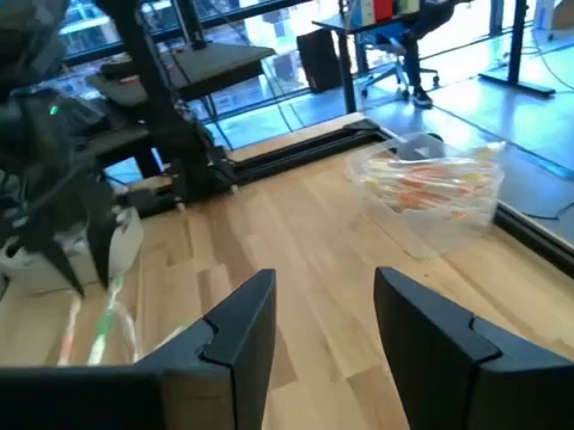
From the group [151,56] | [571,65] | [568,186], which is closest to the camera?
[151,56]

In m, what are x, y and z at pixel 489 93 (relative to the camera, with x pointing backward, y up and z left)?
(-2.959, 0.944, -1.577)

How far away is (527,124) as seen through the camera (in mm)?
2429

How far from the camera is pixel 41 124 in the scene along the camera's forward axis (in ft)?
1.210

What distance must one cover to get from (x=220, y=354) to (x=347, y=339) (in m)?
0.381

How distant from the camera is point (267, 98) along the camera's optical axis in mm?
3770

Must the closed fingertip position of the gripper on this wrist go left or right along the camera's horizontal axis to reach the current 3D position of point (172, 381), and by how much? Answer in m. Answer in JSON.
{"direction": "left", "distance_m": 0.024}

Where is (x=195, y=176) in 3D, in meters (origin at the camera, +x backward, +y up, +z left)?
(-0.745, 0.074, 0.174)

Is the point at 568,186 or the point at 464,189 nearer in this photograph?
the point at 464,189

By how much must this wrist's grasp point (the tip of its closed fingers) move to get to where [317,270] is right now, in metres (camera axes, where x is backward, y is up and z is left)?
(-0.409, -0.056, -0.028)

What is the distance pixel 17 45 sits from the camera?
348mm

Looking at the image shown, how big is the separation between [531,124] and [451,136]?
489 mm

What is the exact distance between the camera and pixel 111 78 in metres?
1.171

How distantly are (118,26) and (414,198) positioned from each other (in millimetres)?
501

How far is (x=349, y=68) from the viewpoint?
102.10 inches

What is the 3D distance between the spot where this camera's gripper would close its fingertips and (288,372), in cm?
32.5

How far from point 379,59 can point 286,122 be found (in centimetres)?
115.5

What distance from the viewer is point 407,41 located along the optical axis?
2.874 metres

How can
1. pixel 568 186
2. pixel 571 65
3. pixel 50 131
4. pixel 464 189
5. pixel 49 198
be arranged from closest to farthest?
pixel 49 198 < pixel 50 131 < pixel 464 189 < pixel 568 186 < pixel 571 65

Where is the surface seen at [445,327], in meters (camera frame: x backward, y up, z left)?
(-0.068, -0.020, -0.028)

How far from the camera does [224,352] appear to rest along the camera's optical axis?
6.1cm

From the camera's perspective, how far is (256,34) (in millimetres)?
3471

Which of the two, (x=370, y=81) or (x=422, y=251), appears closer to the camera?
(x=422, y=251)

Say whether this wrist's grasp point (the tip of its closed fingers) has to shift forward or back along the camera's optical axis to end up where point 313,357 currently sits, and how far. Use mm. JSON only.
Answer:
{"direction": "forward", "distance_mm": 298}

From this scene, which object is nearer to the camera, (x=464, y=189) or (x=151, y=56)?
(x=464, y=189)

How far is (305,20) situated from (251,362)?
150.60 inches

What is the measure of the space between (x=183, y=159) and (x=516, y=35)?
3.077 m
